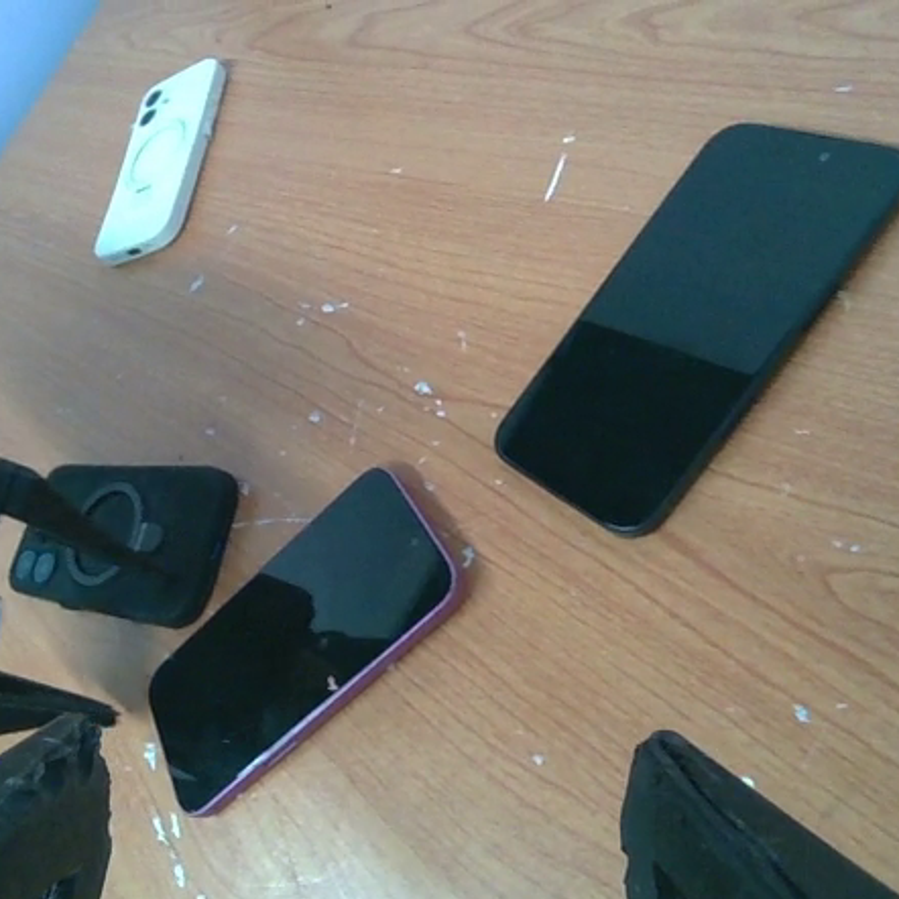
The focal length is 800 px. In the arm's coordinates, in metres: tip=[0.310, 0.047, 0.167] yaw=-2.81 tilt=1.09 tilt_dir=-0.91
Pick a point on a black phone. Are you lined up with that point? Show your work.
Black phone: pixel (755, 238)
Where the gripper would land if lowered straight down: (692, 848)
Offset right in the image ≈ 0.060 m
Offset up in the image ≈ 0.180 m
Image right, in the arm's axes = (cos(yaw), sin(yaw)) = (cos(-2.81), sin(-2.81)) = (-0.946, -0.326)
Image up, in the arm's axes = (-sin(yaw), cos(yaw)) = (0.326, -0.946)
Move = offset right * image right + offset up * image up = 0.060 * (-0.946, -0.326) + 0.180 * (0.326, -0.946) = (0.002, -0.190) m
Goal = tip + move = (0.310, 0.047) + (0.002, -0.190) = (0.312, -0.143) m
Length of the move = sqrt(0.002^2 + (-0.190)^2) = 0.190 m
Lined up (within 0.02 m)? 0.190 >= 0.02, so no
